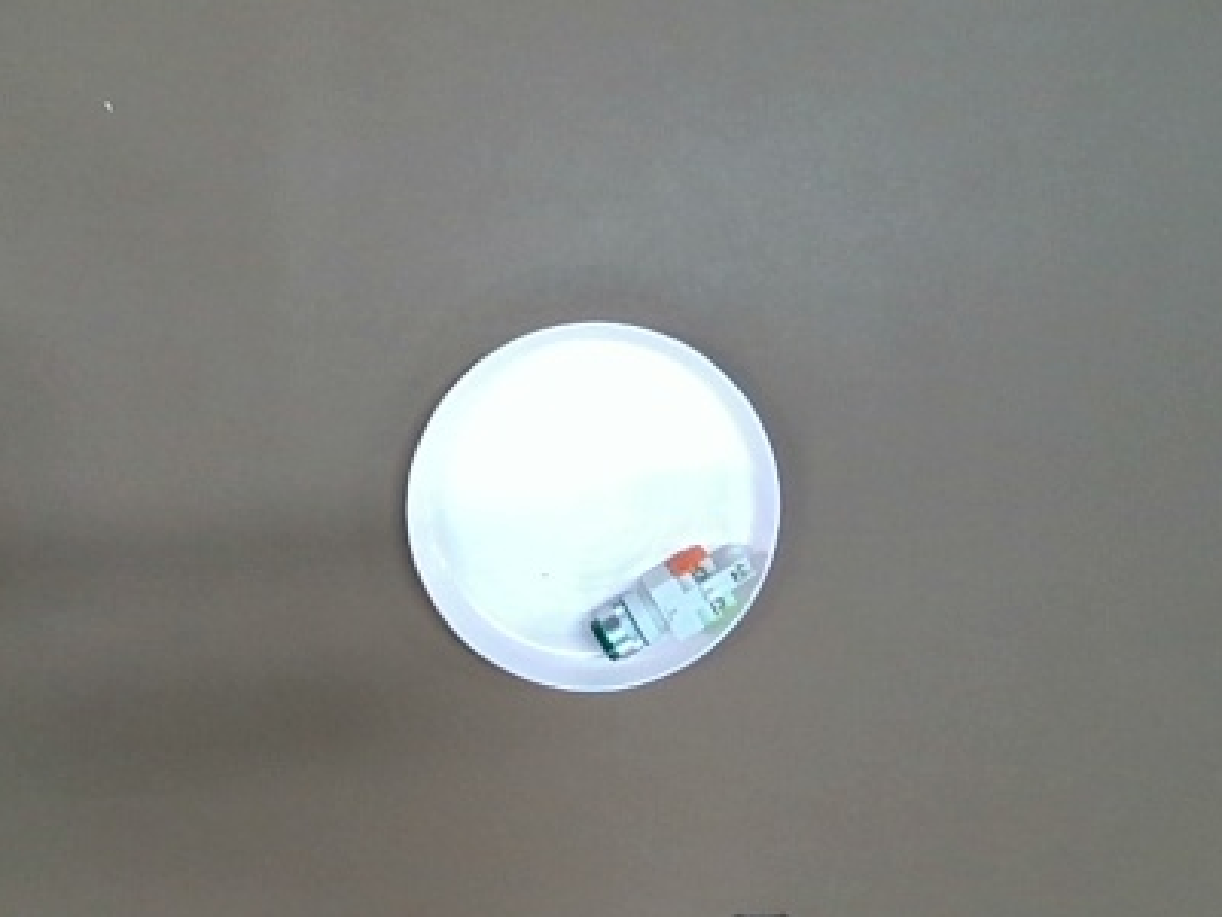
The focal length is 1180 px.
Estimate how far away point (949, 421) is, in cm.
59.2
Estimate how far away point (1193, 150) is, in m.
0.57
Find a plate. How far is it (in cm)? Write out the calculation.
Pixel: (595, 449)
Opposite edges: (406, 507), (781, 507)
Span in the image = 781 - 406 = 375 px
Real span ~ 18.7 cm
Depth = focal length * real span / span in the image = 1180 * 18.7 / 375 = 58.8 cm
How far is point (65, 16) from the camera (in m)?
0.58
